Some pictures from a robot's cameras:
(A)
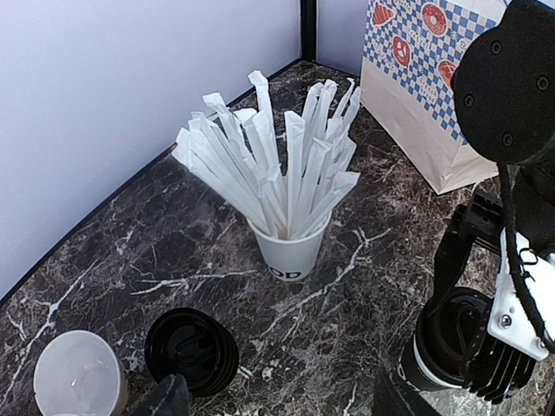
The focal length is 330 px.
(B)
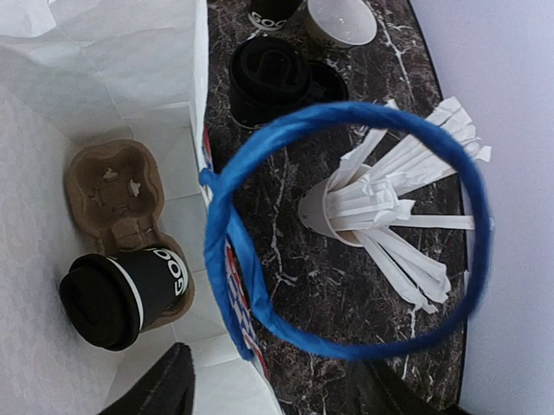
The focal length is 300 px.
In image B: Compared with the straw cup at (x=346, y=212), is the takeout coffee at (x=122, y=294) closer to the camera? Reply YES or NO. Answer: YES
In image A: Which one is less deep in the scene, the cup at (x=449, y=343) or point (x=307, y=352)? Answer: the cup at (x=449, y=343)
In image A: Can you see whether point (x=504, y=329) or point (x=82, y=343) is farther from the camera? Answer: point (x=82, y=343)
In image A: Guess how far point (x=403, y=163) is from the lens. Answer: 532 millimetres
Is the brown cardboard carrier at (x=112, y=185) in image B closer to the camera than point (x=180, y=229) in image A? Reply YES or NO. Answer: YES
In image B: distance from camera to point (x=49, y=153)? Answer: 233 millimetres
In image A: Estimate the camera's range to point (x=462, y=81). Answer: 125 millimetres
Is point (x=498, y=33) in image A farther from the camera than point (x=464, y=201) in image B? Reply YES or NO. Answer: NO
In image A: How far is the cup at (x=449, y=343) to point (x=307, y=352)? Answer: 173 millimetres
